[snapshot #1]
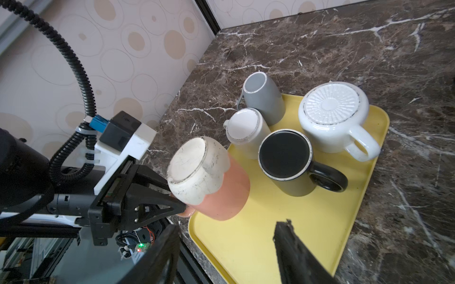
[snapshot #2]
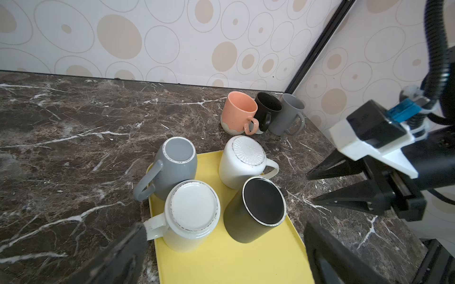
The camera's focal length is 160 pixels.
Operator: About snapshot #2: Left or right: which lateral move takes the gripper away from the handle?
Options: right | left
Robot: right
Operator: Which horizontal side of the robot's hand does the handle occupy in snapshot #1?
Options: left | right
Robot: right
